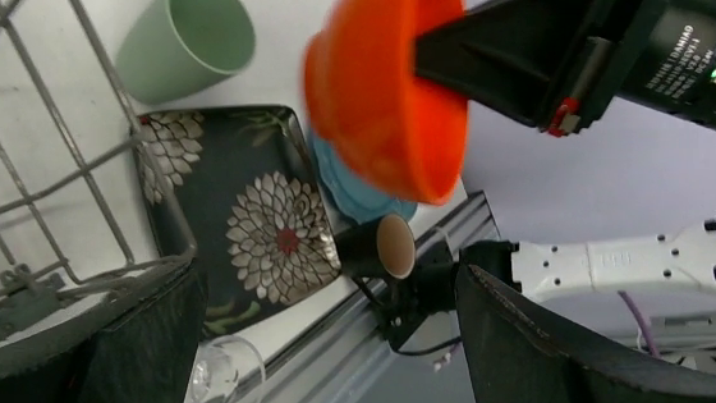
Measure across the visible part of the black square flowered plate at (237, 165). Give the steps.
Actual size ≈ 19.4 cm
Opposite edges: (205, 109), (268, 316)
Size in pixels = √((268 − 205)² + (316 − 109)²) = 216 px
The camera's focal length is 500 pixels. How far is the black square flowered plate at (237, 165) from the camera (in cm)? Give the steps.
Distance from the camera = focal length × actual size / size in pixels = 500 × 19.4 / 216 = 44.9 cm
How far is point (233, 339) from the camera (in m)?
0.398
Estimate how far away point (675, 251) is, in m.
0.480
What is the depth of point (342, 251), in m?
0.544
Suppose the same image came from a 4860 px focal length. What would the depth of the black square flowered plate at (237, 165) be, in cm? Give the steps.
Distance from the camera = focal length × actual size / size in pixels = 4860 × 19.4 / 216 = 436.5 cm
